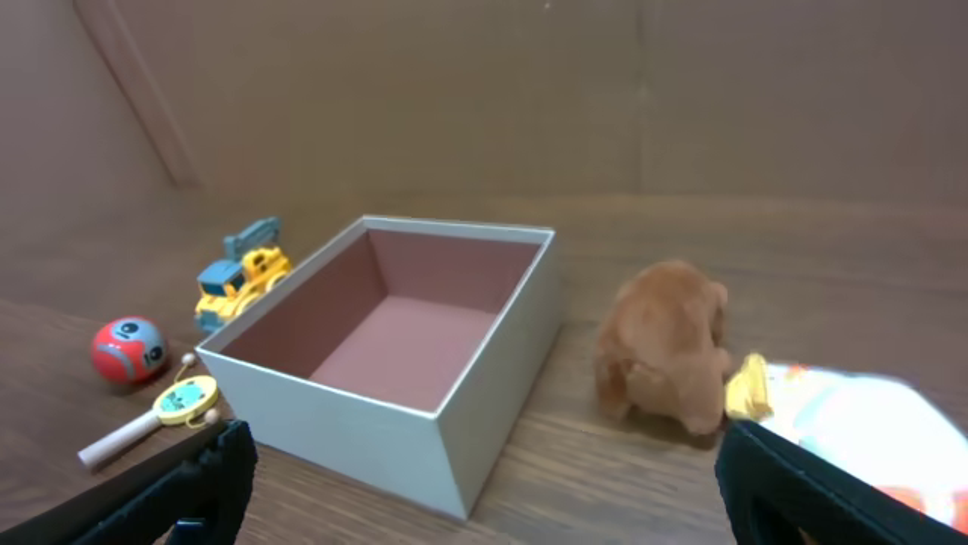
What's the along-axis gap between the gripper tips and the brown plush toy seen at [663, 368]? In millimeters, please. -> Around 170 mm to go.
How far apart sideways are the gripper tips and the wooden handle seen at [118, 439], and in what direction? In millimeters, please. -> About 281 mm to the left.
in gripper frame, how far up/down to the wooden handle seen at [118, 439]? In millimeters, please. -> The up/down move of the end effector in its own frame that lines it up with the wooden handle seen at [118, 439] is 205 mm down.
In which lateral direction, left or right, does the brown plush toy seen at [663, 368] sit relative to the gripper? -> Going by the photo, right.
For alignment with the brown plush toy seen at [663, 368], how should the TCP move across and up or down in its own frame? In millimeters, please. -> It's 108 mm to the right and 103 mm down in the gripper's frame.
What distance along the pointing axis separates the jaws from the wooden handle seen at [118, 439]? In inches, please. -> I'd say 8.4 in.
